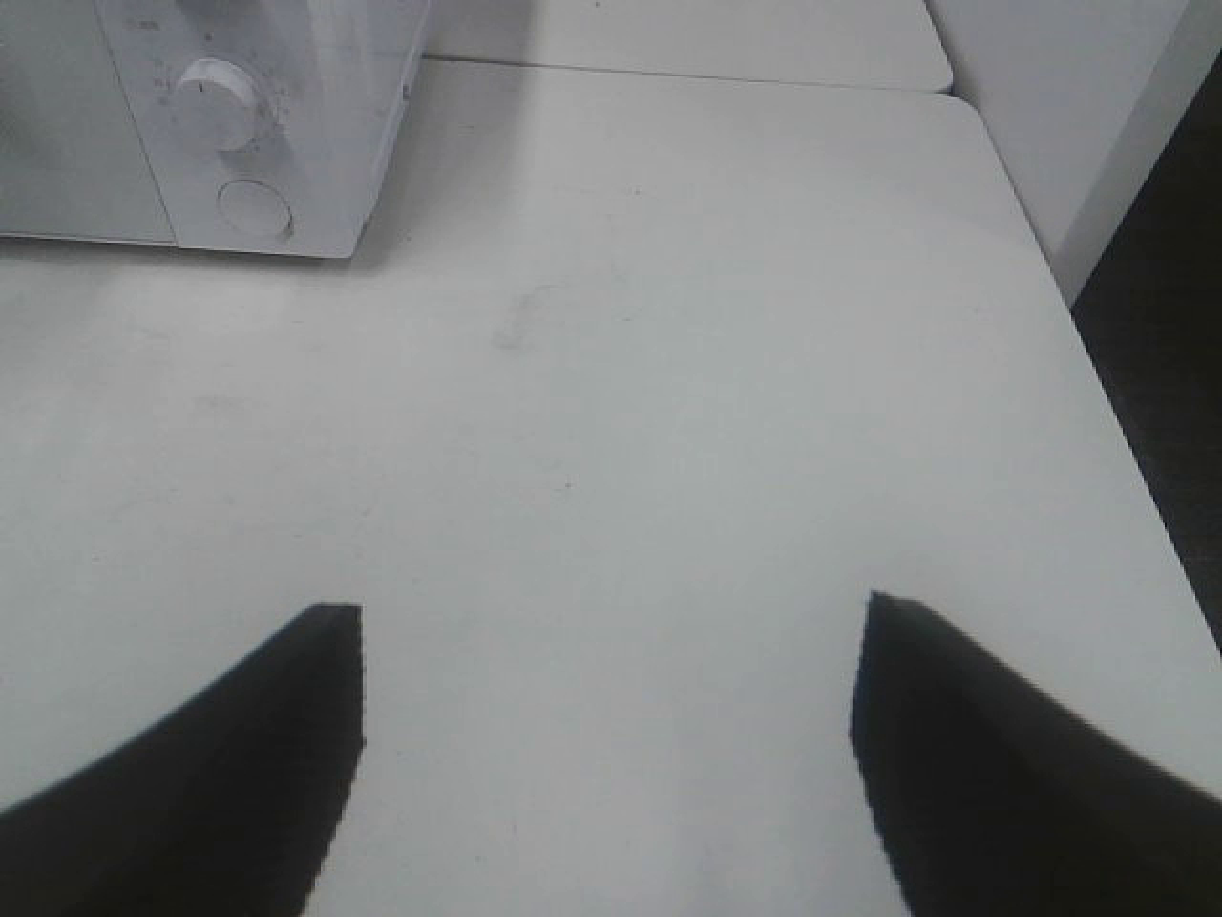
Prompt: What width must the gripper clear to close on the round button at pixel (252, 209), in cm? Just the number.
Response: 3.5

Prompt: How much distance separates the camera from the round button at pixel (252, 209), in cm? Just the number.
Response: 49.2

